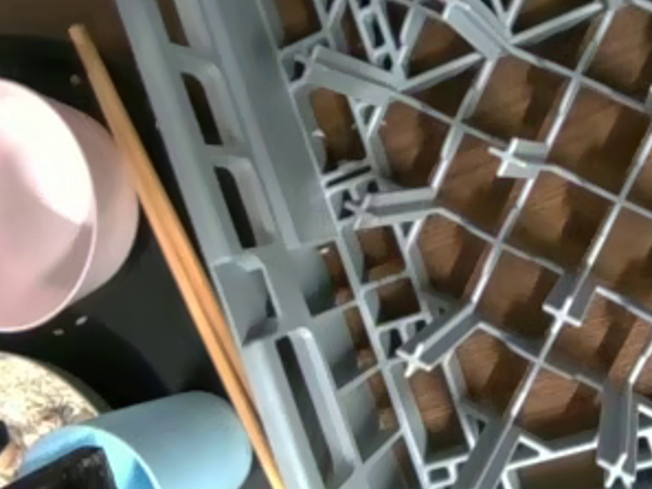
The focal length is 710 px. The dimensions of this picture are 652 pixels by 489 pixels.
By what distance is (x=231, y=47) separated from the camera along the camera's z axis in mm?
302

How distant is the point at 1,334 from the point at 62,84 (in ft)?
0.48

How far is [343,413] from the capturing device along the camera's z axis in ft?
0.95

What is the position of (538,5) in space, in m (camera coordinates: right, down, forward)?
(0.090, -0.102, 0.290)

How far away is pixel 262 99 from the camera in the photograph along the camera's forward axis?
309mm

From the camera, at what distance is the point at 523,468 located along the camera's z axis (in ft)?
1.04

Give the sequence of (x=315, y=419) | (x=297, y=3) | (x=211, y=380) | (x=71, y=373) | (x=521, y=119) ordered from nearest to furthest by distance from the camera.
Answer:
1. (x=315, y=419)
2. (x=521, y=119)
3. (x=297, y=3)
4. (x=211, y=380)
5. (x=71, y=373)

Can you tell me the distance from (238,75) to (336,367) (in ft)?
0.41

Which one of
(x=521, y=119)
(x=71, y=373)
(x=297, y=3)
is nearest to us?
(x=521, y=119)

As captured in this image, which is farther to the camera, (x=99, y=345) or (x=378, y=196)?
(x=99, y=345)

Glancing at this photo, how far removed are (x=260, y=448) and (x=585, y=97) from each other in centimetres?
23.7

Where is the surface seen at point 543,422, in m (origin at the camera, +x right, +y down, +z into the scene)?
(0.098, 0.081, 0.312)

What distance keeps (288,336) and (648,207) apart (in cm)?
15.5

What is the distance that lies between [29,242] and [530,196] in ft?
0.89

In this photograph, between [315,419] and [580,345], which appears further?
[580,345]

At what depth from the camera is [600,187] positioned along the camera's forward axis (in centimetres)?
28.2

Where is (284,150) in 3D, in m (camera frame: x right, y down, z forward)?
(-0.016, -0.040, 0.311)

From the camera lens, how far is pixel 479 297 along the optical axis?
12.37 inches

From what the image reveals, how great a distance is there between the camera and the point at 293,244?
29.6cm

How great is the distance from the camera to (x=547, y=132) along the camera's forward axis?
29.2cm

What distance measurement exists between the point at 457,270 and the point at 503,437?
7.6cm

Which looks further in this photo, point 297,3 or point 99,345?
point 99,345

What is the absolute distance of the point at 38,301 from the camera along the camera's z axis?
0.39 m
